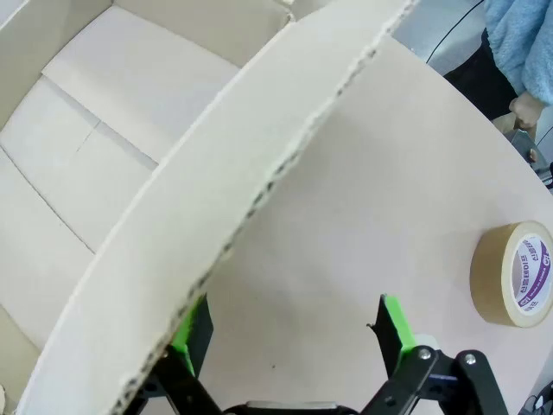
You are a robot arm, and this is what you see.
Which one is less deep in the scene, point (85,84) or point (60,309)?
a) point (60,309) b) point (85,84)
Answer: a
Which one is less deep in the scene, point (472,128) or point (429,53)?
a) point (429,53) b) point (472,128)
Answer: b
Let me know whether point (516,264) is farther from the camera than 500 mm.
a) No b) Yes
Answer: a
